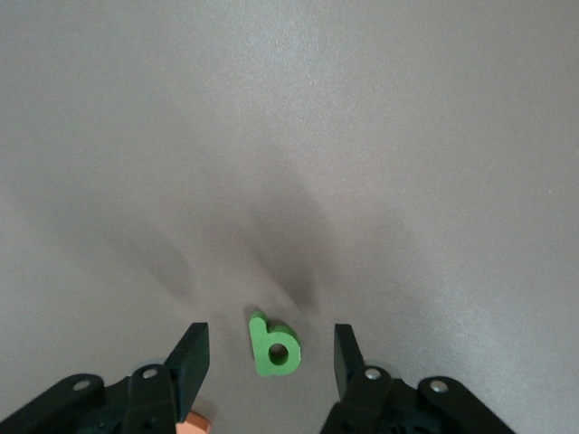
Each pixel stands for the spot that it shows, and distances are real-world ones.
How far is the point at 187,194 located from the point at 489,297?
163mm

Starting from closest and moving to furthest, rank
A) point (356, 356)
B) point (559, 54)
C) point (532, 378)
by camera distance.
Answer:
point (356, 356)
point (559, 54)
point (532, 378)

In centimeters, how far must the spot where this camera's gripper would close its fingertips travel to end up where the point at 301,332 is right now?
2.6

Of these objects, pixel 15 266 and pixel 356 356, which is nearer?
pixel 356 356

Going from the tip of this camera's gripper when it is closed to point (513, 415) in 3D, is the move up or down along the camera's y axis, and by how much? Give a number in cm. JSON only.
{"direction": "down", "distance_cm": 4.2}

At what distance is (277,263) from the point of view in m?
0.18

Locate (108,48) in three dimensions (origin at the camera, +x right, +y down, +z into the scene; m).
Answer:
(-0.090, -0.084, 0.170)

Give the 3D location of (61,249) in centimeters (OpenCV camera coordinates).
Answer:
(-12.3, 1.5, 18.5)

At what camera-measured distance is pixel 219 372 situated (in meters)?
0.19

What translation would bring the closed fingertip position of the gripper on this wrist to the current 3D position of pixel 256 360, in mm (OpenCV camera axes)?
(-8, 10, 16)

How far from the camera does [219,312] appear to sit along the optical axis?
18.6 cm

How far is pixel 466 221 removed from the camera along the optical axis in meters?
0.17

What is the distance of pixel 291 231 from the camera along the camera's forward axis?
178mm

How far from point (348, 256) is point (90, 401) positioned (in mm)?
122

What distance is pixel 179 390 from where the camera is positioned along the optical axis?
120 mm

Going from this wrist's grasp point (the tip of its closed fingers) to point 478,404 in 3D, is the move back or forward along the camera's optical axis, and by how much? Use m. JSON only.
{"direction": "back", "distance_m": 0.066}

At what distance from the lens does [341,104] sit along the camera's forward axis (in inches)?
6.62

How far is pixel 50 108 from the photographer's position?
0.17 meters

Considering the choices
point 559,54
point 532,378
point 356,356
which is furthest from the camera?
point 532,378

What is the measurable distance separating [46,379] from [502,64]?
28.9 centimetres

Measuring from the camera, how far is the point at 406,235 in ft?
0.58

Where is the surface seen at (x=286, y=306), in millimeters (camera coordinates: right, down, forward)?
(-3, 45, 184)

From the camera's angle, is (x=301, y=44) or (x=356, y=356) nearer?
(x=356, y=356)

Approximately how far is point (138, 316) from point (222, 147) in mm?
101

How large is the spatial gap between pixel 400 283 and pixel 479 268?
1.58 inches

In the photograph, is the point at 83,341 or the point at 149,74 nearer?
the point at 149,74

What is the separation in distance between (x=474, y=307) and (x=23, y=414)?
18.6 cm
